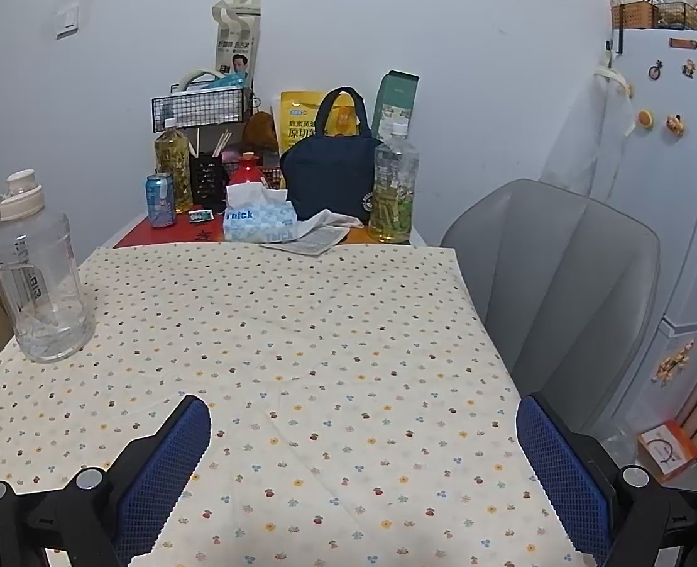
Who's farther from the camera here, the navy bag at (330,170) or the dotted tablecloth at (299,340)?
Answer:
The navy bag.
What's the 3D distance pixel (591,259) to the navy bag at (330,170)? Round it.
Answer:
54 cm.
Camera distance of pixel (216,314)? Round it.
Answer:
50 cm.
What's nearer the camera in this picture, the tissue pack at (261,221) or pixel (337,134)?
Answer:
The tissue pack at (261,221).
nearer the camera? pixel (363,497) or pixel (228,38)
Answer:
Pixel (363,497).
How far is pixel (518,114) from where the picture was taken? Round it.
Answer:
105 cm.
